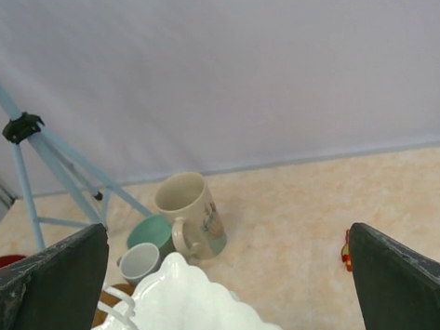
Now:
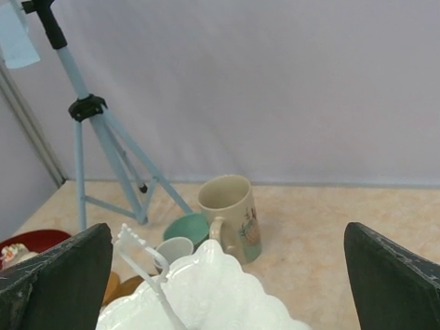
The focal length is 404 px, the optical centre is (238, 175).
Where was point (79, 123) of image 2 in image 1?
[17, 145]
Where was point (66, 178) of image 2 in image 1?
[15, 197]
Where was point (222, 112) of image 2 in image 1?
[165, 107]
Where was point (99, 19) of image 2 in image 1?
[17, 28]
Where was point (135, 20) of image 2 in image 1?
[57, 26]
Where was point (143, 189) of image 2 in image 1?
[98, 196]
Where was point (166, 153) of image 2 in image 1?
[116, 157]
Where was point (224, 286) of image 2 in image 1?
[194, 299]
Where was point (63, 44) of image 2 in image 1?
out of view
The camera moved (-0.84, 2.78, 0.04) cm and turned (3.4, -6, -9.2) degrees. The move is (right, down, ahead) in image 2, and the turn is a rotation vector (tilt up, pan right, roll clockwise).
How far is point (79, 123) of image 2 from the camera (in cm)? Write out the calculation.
In image 1: (17, 145)
Lens distortion: small
With the camera's turn undone = (17, 145) rotated by (-3.4, 6, 9.2) degrees = (75, 140)
Parallax in y = 140 − 123 = 17 px
Pixels from centre = 140 − 175 = -35 px
Depth = (focal length × move down − pixels from centre × move ahead) / parallax = (404 × 2.78 − (-35) × 0.04) / 17 = (1123.12 − (-1.4)) / 17 = 1124.52 / 17 = 66.1 cm
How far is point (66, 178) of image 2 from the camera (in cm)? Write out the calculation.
In image 1: (15, 197)
Lens distortion: small
With the camera's turn undone = (15, 197) rotated by (-3.4, 6, 9.2) degrees = (64, 188)
Parallax in y = 188 − 178 = 10 px
Pixels from centre = 188 − 175 = 13 px
Depth = (focal length × move down − pixels from centre × move ahead) / parallax = (404 × 2.78 − 13 × 0.04) / 10 = (1123.12 − 0.52) / 10 = 1122.6 / 10 = 112.3 cm
